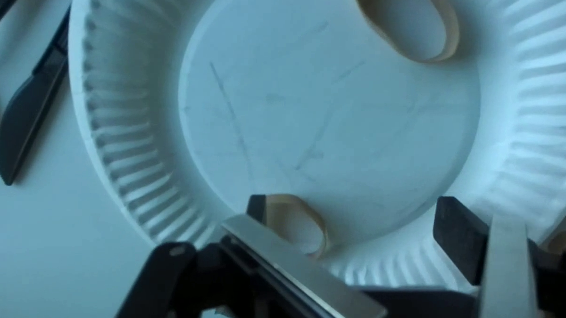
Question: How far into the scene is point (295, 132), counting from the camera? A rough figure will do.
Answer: 17 centimetres.

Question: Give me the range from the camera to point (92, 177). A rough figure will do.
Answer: I'd estimate 20 centimetres.

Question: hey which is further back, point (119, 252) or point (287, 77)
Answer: Point (119, 252), I'd say.

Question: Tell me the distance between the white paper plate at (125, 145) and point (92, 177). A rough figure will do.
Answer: They're about 4 centimetres apart.

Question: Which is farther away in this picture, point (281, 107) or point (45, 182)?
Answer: The more distant is point (45, 182).

